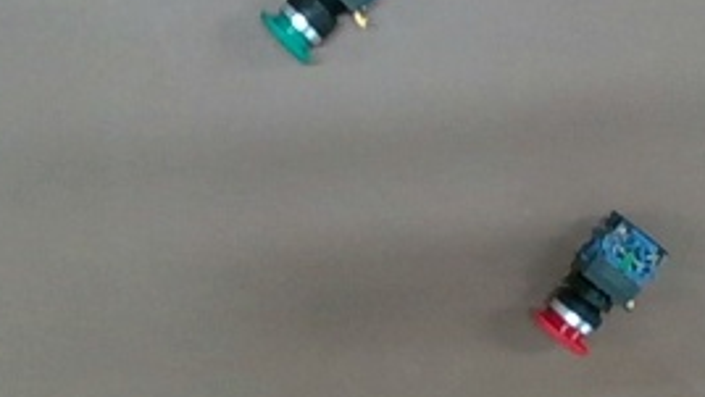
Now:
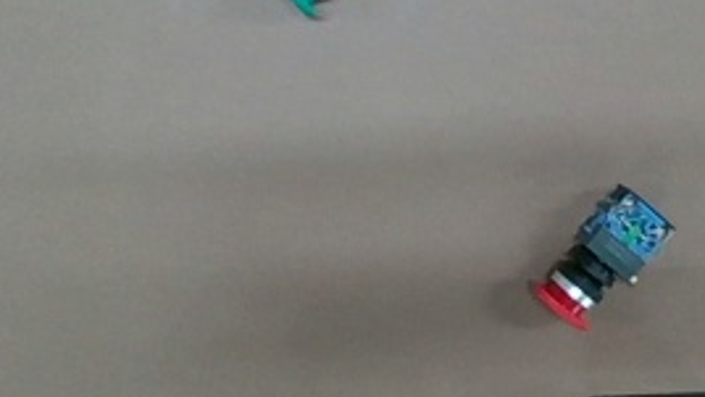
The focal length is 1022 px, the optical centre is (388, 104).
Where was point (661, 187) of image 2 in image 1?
[654, 214]
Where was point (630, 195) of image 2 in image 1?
[623, 223]
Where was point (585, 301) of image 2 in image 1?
[583, 327]
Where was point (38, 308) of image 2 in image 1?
[53, 352]
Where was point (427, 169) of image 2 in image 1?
[425, 204]
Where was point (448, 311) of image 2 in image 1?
[451, 341]
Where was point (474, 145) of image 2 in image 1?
[470, 180]
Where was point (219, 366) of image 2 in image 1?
out of view
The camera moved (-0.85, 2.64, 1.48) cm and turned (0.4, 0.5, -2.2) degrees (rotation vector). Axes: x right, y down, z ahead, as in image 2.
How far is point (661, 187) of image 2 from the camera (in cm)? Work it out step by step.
In image 1: (654, 214)
Lens distortion: small
Corrected for the turn = (654, 214) rotated by (-0.4, -0.5, 2.2) degrees = (640, 231)
Disparity in y = 231 - 187 = 44 px
Pixels from centre = 231 - 104 = 127 px
Depth = (focal length × move down - pixels from centre × move ahead) / disparity = (1022 × 2.64 - 127 × 1.48) / 44 = (2698.08 - 187.96) / 44 = 2510.12 / 44 = 57.0 cm
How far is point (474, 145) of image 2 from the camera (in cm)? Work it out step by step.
In image 1: (470, 180)
Lens distortion: small
Corrected for the turn = (470, 180) rotated by (-0.4, -0.5, 2.2) degrees = (458, 190)
Disparity in y = 190 - 145 = 45 px
Pixels from centre = 190 - 104 = 86 px
Depth = (focal length × move down - pixels from centre × move ahead) / disparity = (1022 × 2.64 - 86 × 1.48) / 45 = (2698.08 - 127.28) / 45 = 2570.8 / 45 = 57.1 cm
